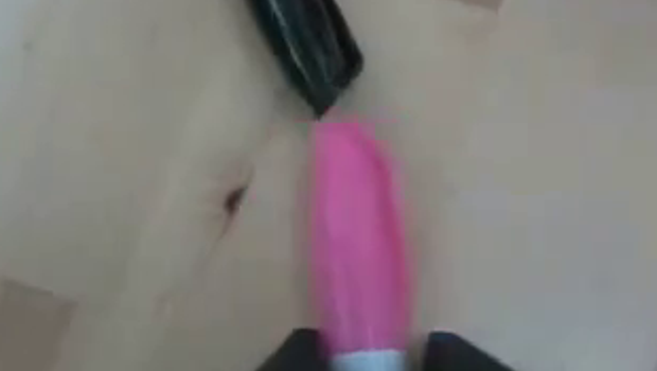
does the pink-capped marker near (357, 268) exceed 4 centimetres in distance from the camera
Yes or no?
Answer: Yes
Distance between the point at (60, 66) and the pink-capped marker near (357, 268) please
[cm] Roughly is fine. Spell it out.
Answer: Six centimetres
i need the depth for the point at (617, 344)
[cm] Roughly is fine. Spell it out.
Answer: Ten centimetres
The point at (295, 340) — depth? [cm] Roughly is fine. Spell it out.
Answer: Ten centimetres
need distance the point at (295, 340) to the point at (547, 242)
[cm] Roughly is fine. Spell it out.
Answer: Four centimetres
